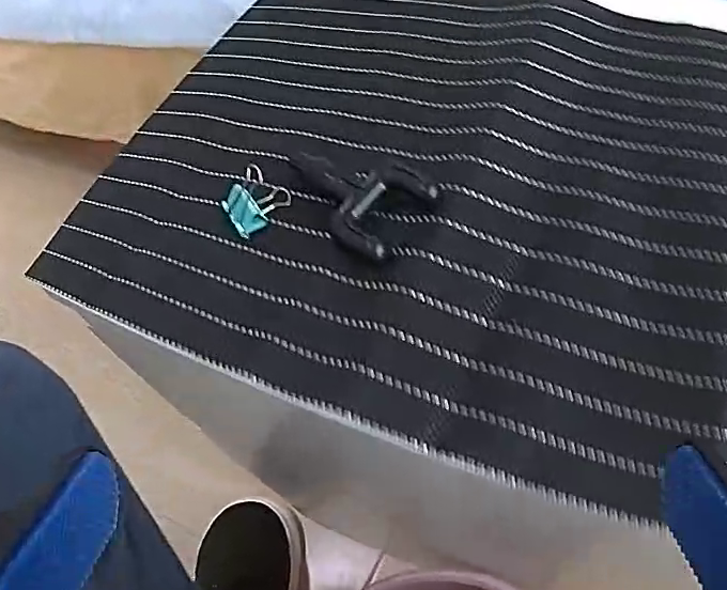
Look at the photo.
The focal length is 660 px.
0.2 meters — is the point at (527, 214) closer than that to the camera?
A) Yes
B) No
B
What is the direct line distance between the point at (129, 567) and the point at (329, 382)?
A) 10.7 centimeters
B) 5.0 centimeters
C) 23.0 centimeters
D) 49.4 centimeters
C
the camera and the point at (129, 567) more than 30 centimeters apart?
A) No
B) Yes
B
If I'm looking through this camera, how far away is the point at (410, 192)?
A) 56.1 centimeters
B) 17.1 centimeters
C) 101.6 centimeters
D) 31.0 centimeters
D
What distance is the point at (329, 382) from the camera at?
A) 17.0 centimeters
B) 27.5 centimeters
B
